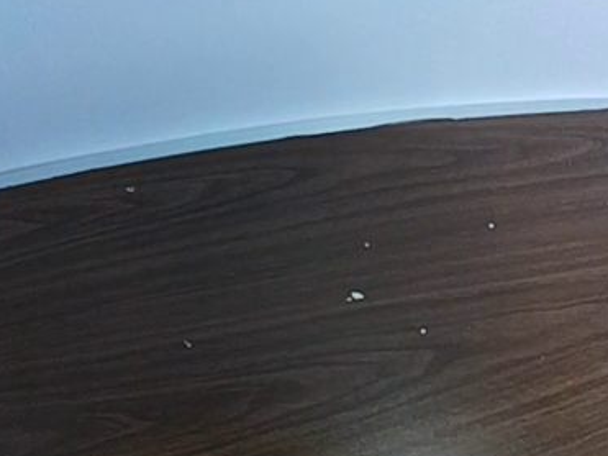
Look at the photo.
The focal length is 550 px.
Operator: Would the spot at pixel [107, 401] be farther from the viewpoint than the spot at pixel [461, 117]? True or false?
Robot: False.
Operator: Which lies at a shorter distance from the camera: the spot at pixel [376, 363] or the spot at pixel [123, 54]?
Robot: spot at pixel [376, 363]
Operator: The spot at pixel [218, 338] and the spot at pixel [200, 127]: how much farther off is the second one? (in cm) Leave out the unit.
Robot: 12.9
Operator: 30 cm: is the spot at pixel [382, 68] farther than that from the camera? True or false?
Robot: True.
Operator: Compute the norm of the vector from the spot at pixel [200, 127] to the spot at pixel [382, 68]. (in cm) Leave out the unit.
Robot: 18.0
